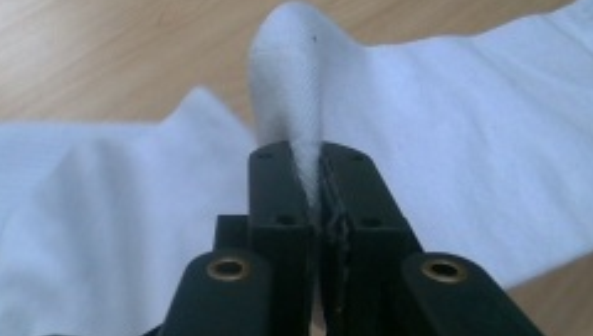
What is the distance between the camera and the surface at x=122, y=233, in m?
Its depth is about 0.185m.
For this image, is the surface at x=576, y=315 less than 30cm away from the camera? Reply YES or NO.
YES.
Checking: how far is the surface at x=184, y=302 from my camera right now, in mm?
Roughly 67mm from the viewpoint.
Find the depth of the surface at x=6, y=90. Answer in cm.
The depth is 23.4cm.
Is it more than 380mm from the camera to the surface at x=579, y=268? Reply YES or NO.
NO.
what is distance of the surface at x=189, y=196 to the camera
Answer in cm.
That's 19.5cm.
